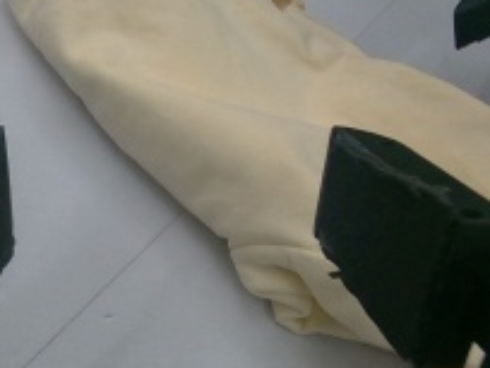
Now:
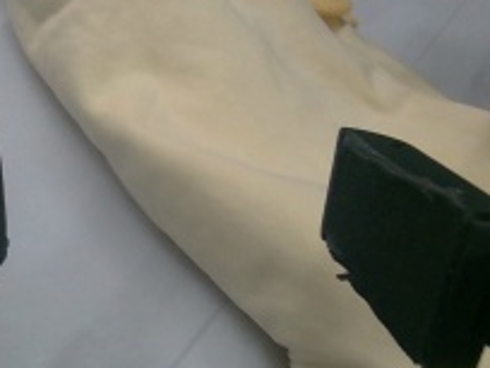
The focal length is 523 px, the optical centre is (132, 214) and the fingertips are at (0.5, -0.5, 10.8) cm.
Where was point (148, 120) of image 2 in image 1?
[116, 65]
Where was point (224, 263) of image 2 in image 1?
[175, 174]
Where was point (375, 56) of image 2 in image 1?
[315, 28]
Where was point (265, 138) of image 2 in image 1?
[212, 80]
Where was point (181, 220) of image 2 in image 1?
[141, 142]
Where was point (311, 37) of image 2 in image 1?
[258, 10]
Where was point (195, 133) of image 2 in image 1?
[154, 74]
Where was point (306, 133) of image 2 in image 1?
[251, 80]
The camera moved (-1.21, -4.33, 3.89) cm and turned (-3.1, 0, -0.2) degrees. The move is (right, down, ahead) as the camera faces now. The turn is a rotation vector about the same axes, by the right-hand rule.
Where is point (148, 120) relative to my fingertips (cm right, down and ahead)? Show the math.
Match in image 1: (116, 65)
Lens distortion: small
Without the rotation = (116, 65) rotated by (3.1, 0, 0.2) degrees = (116, 34)
Shift in y = 34 - 120 = -86 px
Pixels from centre = 34 - 214 = -180 px
Depth = (focal length * move down - pixels from centre * move ahead) / shift = (523 * (-4.33) - (-180) * 3.89) / (-86) = (-2264.59 - (-700.2)) / (-86) = -1564.39 / (-86) = 18.2 cm
Right of the camera = (x - centre x) * depth / focal length = (148 - 132) * 18.2 / 523 = 0.6 cm
Down from the camera = (y - centre y) * depth / focal length = (120 - 214) * 18.2 / 523 = -3.3 cm
From the fingertips = (right, down, depth) - fingertips = (0.6, -3.3, 18.2) - (0.5, -0.5, 10.8) = (0.1, -2.8, 7.4) cm
Between the fingers? no
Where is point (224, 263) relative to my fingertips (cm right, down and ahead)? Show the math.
Match in image 1: (175, 174)
Lens distortion: small
Without the rotation = (175, 174) rotated by (3.1, 0, 0.2) degrees = (175, 146)
Shift in y = 146 - 263 = -117 px
Pixels from centre = 146 - 214 = -68 px
Depth = (focal length * move down - pixels from centre * move ahead) / shift = (523 * (-4.33) - (-68) * 3.89) / (-117) = (-2264.59 - (-264.52)) / (-117) = -2000.07 / (-117) = 17.1 cm
Right of the camera = (x - centre x) * depth / focal length = (224 - 132) * 17.1 / 523 = 3.0 cm
Down from the camera = (y - centre y) * depth / focal length = (263 - 214) * 17.1 / 523 = 1.6 cm
From the fingertips = (right, down, depth) - fingertips = (3.0, 1.6, 17.1) - (0.5, -0.5, 10.8) = (2.5, 2.1, 6.3) cm
Between the fingers? no
